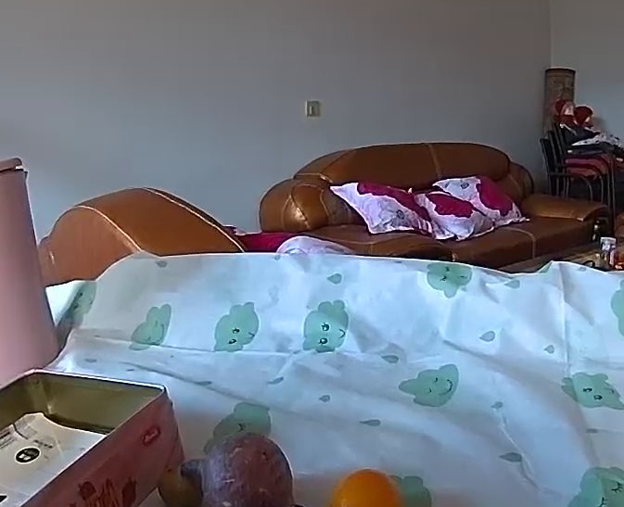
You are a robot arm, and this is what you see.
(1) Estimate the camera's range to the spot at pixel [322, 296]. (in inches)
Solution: Roughly 21.5 in.
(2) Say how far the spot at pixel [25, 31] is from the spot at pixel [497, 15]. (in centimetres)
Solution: Roughly 331.0 cm.
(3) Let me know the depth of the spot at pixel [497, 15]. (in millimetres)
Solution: Roughly 4001 mm.
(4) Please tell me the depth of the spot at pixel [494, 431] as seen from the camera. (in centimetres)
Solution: Roughly 34.0 cm.
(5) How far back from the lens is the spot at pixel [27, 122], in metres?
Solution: Roughly 2.273 m.
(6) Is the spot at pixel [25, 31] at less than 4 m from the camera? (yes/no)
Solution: Yes.
